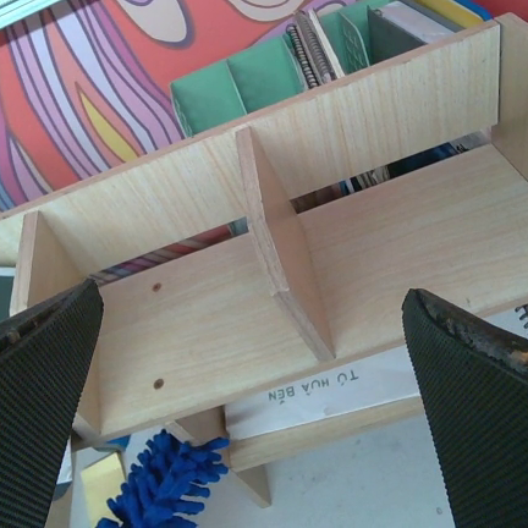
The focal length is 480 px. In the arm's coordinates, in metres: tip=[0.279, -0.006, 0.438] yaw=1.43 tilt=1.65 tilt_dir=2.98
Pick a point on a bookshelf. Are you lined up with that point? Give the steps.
Bookshelf: at (524, 219)
Where the gripper would land if lowered straight down: (361, 486)
Gap right in the picture ≈ 0.144 m
Gap up in the picture ≈ 0.166 m
Picture right, in the arm's axes = (cos(yaw), sin(yaw)) = (cos(1.43), sin(1.43)) = (0.140, 0.990)
Picture up, in the arm's axes = (-sin(yaw), cos(yaw)) = (-0.990, 0.140)
Move = gap right × picture right + gap up × picture up = 0.144 × (0.140, 0.990) + 0.166 × (-0.990, 0.140) = (-0.144, 0.166) m
New position = tip + move = (0.279, -0.006) + (-0.144, 0.166) = (0.135, 0.160) m
Length of the move = √((-0.144)² + 0.166²) = 0.220 m
Lined up (within 0.02 m)? 0.220 ≥ 0.02, so no
